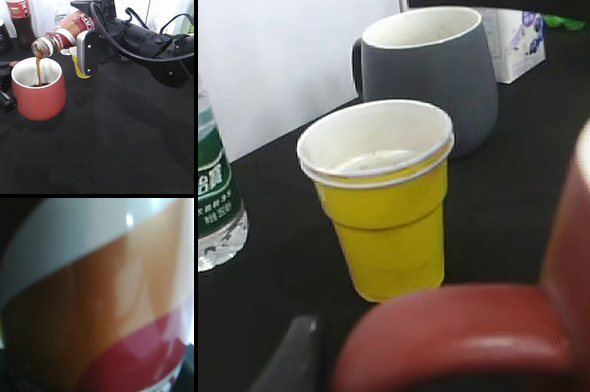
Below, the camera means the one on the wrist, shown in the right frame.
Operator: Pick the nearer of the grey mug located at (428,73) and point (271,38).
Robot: grey mug located at (428,73)
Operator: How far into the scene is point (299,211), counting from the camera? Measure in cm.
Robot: 39.9
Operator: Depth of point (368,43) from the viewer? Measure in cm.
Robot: 41.1
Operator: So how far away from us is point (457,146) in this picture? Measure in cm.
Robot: 42.6
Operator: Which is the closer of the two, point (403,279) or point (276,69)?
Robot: point (403,279)
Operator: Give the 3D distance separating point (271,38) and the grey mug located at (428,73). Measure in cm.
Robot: 15.1
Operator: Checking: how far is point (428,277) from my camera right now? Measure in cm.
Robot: 31.0
